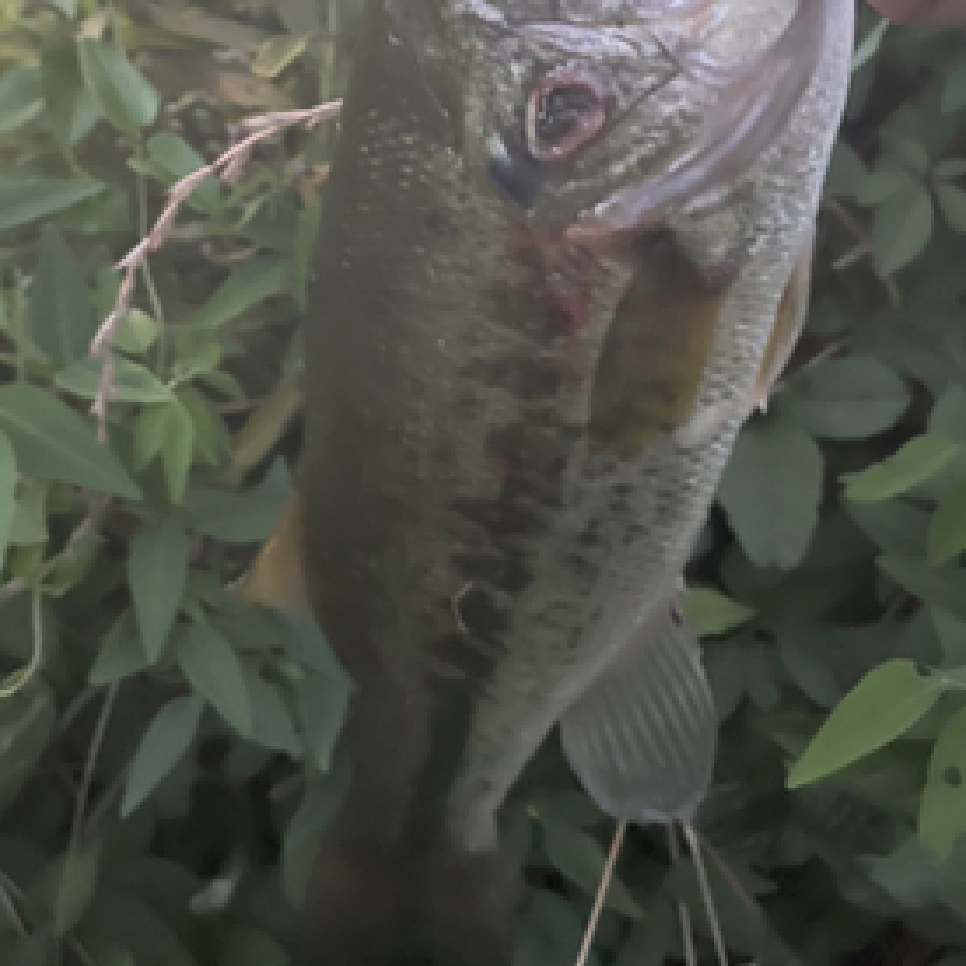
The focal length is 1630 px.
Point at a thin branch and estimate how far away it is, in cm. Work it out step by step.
Position in the image: (166, 229)
Edges: (92, 414), (323, 103)
Span in pixels = √((323 − 92)² + (414 − 103)²) = 387 px
Physical span ≈ 9.0 cm
Distance = focal length × physical span / span in pixels = 1630 × 9.0 / 387 = 37.9 cm
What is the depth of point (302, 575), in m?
0.39
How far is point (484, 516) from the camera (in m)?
0.37
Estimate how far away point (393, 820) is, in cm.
41.8
